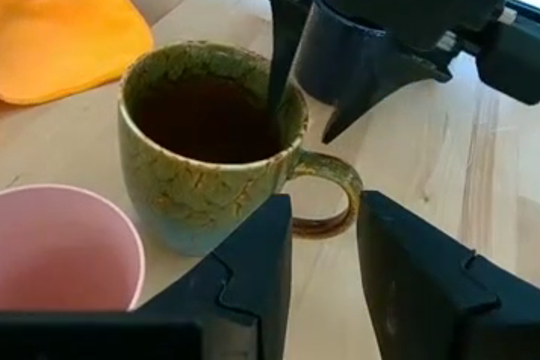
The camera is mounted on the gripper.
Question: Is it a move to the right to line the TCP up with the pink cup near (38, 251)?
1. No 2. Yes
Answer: 1

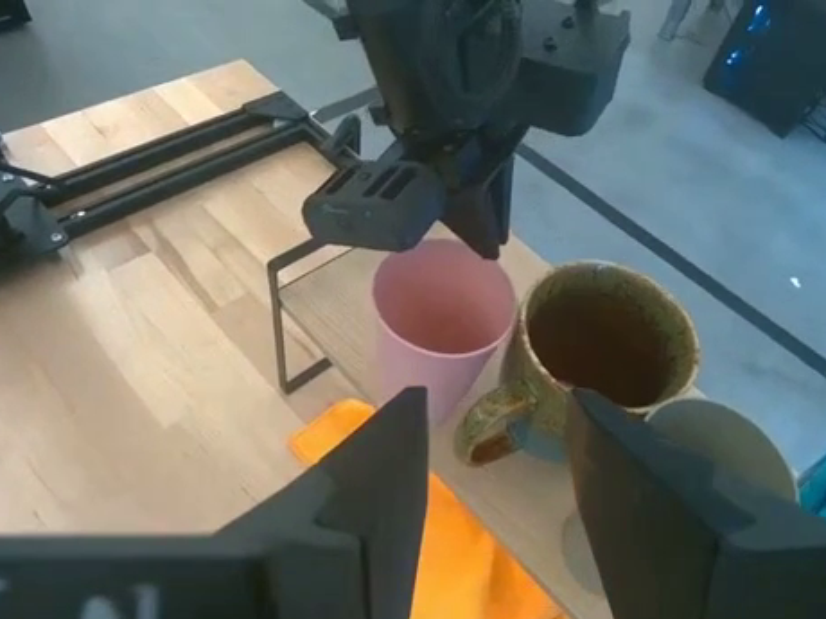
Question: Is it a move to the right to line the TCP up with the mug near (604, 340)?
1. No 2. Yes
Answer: 2

